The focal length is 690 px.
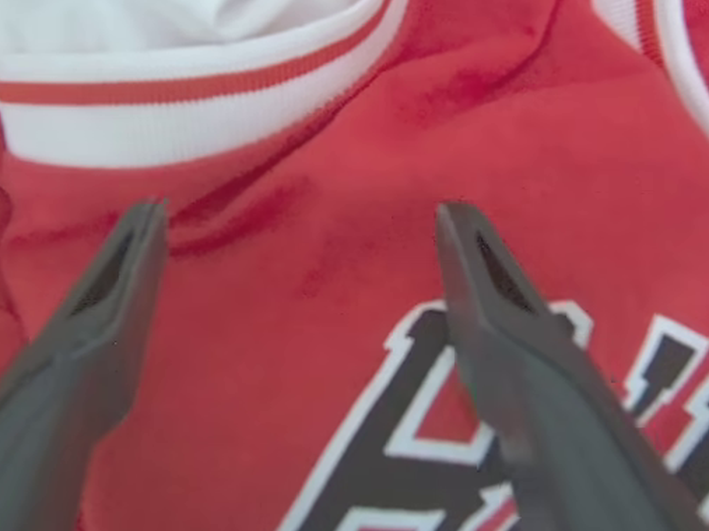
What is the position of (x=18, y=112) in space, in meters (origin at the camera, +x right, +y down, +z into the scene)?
(-0.054, -0.024, 0.101)

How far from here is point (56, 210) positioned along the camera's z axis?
4.16 inches

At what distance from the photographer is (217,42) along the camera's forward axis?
0.10 metres

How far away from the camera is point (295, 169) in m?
0.11

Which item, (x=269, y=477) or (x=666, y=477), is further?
(x=269, y=477)

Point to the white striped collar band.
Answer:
(185, 99)

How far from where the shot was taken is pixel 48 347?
0.249 feet

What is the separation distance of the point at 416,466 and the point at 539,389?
0.03 m

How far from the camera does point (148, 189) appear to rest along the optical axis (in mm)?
104

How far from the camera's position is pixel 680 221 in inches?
4.07

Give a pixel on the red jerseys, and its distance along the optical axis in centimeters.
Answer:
[383,130], 11.1 centimeters

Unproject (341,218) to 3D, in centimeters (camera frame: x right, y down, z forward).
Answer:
(-0.2, -0.8, 10.6)

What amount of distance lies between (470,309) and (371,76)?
45 mm

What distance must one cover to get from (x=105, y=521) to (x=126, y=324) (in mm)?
28

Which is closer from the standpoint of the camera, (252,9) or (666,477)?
(666,477)

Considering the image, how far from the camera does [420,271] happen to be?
4.14 inches

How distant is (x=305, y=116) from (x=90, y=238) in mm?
41

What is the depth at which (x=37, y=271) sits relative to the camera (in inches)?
4.23

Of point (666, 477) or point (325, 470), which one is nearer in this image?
point (666, 477)
